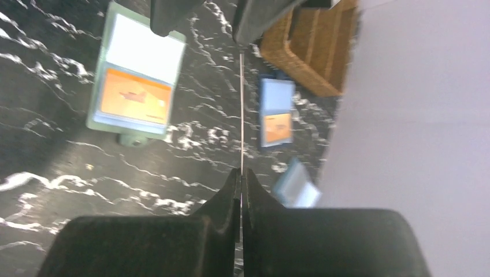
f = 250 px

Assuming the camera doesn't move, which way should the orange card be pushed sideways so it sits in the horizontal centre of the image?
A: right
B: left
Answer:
A
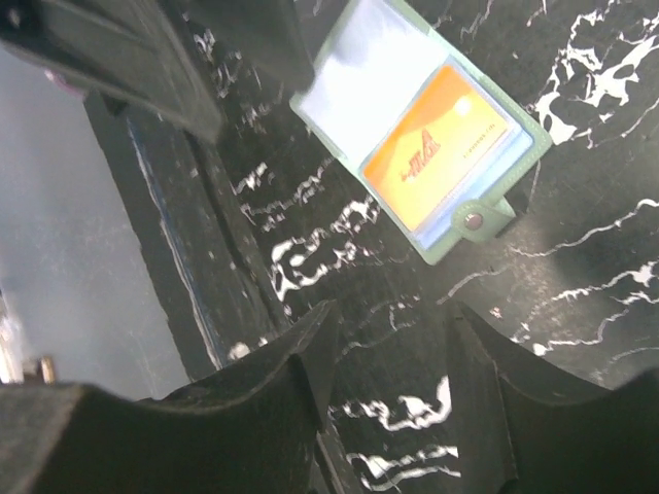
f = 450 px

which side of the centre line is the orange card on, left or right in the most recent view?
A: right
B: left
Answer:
A
